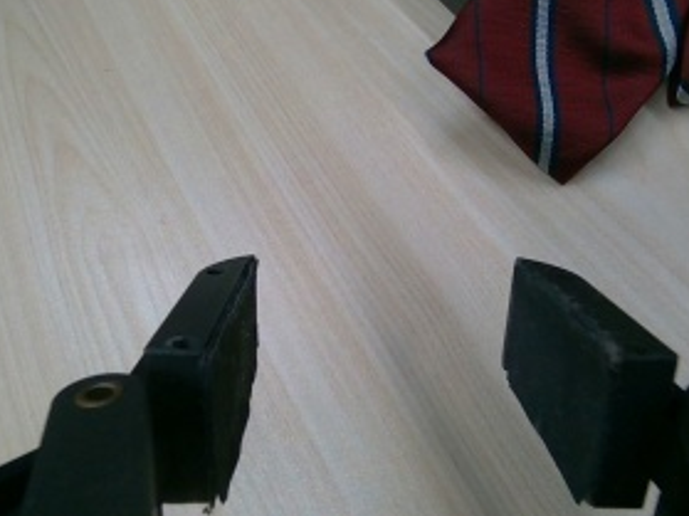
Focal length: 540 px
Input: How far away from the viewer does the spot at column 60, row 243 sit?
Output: The depth is 0.205 m.
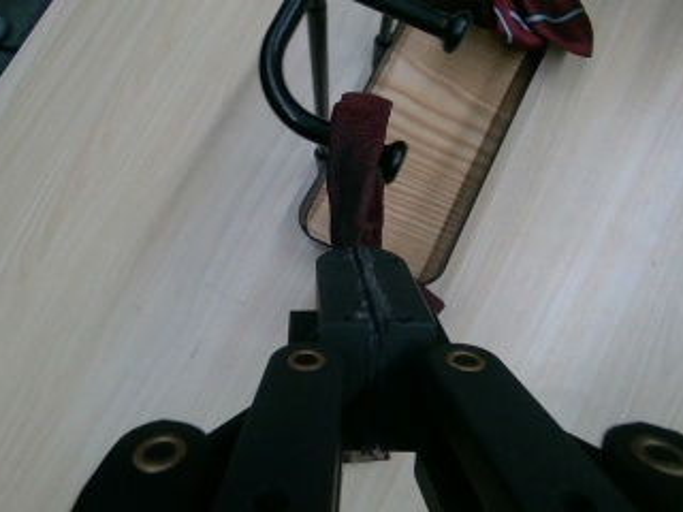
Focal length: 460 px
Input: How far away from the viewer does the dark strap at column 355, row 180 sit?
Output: The depth is 0.131 m.
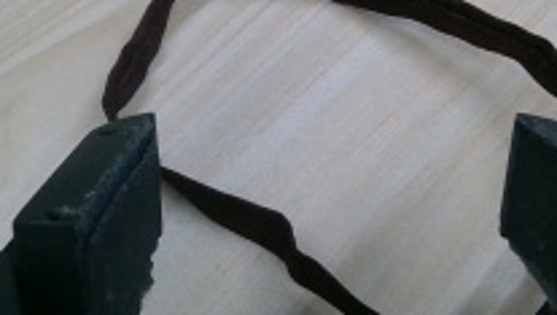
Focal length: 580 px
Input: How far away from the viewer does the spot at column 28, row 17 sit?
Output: The depth is 0.195 m.
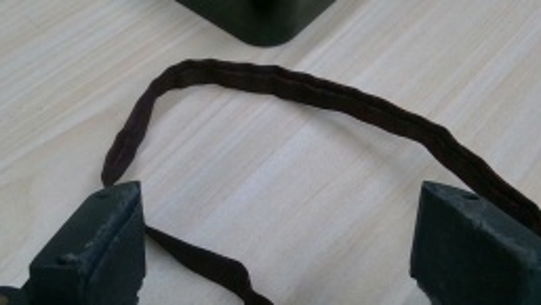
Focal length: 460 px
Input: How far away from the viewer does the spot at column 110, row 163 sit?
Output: The depth is 0.180 m.
